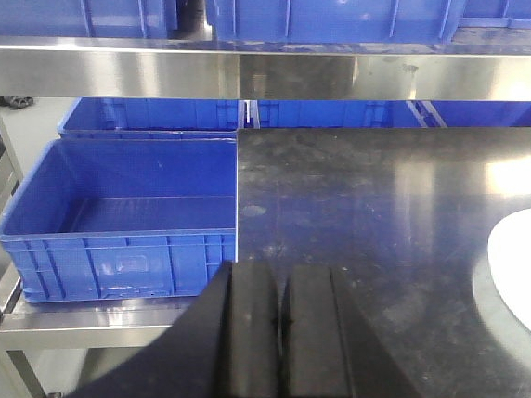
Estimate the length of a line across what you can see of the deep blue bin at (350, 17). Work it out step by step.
Actual size: about 30.8 cm
Endpoints: (208, 17), (460, 17)
Size in the image = 460 - 208 = 252 px
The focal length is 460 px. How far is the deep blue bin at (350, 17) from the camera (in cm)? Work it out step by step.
Depth = focal length * actual size / size in the image = 460 * 30.8 / 252 = 56.2 cm
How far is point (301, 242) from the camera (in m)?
0.43
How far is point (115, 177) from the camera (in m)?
1.10
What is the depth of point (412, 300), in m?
0.38
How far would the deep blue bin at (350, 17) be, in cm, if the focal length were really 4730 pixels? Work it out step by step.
Depth = focal length * actual size / size in the image = 4730 * 30.8 / 252 = 578.1 cm
